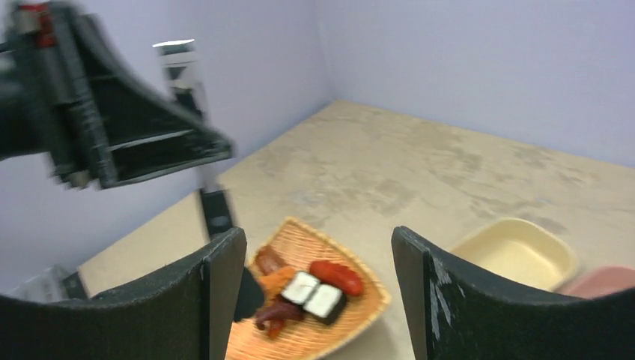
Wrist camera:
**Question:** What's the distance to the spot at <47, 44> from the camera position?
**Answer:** 16.5 centimetres

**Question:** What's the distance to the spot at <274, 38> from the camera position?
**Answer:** 73.6 centimetres

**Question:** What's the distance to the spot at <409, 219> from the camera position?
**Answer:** 51.2 centimetres

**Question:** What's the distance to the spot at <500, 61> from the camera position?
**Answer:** 56.1 centimetres

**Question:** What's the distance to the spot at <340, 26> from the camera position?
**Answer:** 77.1 centimetres

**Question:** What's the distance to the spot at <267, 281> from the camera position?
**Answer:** 42.0 centimetres

